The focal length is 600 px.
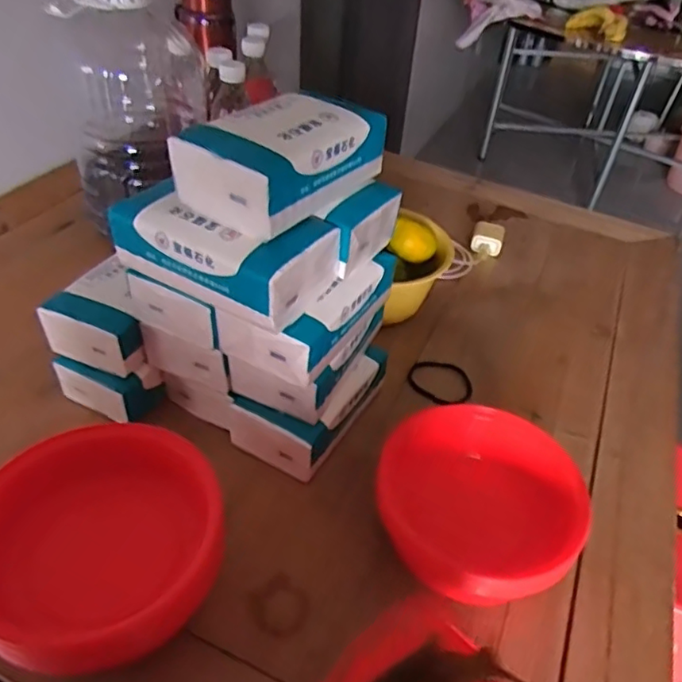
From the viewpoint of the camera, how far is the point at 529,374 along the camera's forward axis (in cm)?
69.3

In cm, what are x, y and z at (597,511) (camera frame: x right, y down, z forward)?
(24.2, 16.1, 55.4)

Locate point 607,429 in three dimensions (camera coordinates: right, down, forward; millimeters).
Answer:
(289, 96, 636)

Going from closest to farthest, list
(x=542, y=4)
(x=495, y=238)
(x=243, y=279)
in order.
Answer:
(x=243, y=279) → (x=495, y=238) → (x=542, y=4)

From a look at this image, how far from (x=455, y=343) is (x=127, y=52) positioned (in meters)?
0.539

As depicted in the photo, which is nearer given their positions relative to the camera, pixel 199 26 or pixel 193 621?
pixel 193 621

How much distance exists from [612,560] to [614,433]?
16.0 centimetres

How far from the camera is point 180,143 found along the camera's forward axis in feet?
1.400

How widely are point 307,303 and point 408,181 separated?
641mm

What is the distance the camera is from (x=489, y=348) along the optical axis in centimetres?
72.8

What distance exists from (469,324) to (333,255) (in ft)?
1.124

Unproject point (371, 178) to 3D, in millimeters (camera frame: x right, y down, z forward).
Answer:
(27, -141, 518)

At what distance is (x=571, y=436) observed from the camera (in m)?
0.624

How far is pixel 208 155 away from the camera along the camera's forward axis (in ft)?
1.387

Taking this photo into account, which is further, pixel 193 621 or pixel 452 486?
pixel 452 486

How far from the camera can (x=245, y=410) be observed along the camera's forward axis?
1.808 ft

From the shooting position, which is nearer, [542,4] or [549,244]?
[549,244]

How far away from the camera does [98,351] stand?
1.788ft

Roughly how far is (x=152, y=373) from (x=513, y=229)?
0.631m

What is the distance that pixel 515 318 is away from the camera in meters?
0.782

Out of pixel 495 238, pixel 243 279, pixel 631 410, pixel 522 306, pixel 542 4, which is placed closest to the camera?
pixel 243 279

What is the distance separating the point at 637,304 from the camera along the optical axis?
0.823m

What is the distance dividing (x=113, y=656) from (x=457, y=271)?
0.645 meters
